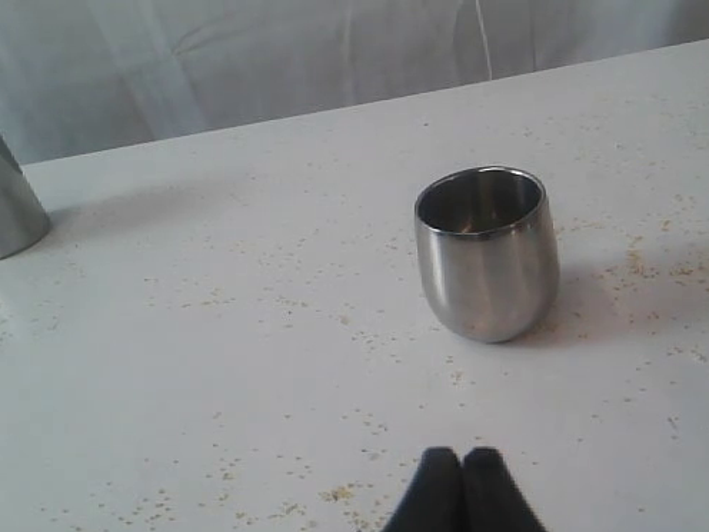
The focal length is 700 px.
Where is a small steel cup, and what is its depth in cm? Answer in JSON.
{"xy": [482, 253], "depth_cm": 33.0}
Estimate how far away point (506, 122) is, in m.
0.595
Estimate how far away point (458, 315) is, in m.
0.358
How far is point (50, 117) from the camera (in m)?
0.778
